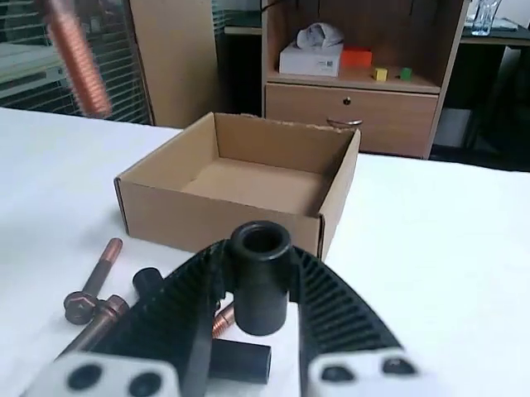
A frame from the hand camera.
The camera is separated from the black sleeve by 12 cm.
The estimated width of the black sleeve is 2 cm.
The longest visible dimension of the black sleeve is 4 cm.
